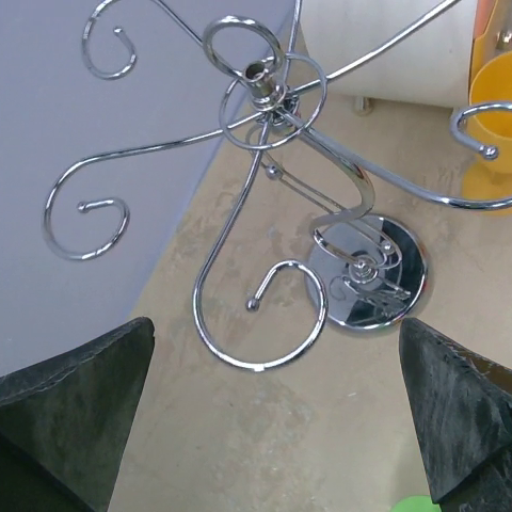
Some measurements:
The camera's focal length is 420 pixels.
Measured against the claw, the rack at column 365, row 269 lies right.
The rack lies at roughly 0.472 m from the camera.
